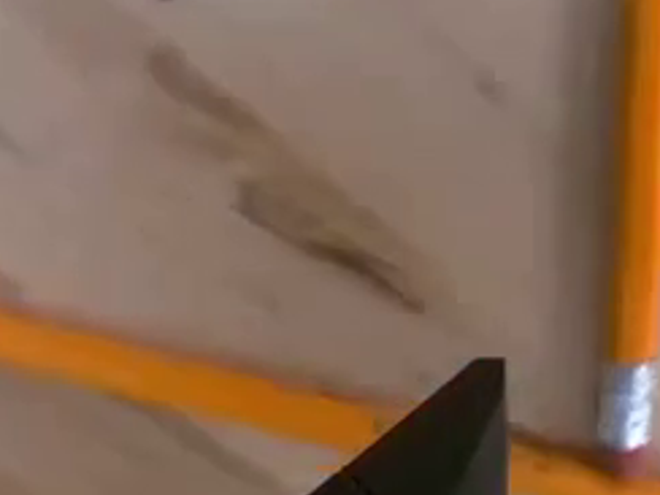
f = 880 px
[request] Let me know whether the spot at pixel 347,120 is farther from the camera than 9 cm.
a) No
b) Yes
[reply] b
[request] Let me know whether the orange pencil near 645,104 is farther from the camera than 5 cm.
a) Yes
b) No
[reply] a
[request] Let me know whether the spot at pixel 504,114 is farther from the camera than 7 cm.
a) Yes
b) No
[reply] a
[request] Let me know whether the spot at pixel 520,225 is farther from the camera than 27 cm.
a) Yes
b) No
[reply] b
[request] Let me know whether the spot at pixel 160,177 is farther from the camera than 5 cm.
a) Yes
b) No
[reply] a
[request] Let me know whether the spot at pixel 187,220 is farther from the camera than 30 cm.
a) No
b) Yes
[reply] a
